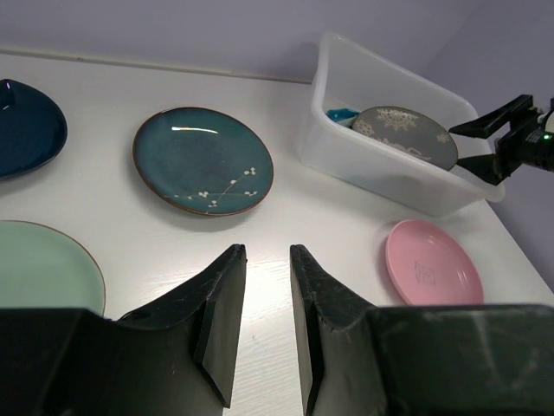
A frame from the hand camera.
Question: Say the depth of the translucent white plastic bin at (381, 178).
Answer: 604 millimetres

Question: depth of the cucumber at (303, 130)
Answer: can't see any cucumber

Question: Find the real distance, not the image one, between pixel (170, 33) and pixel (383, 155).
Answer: 428 millimetres

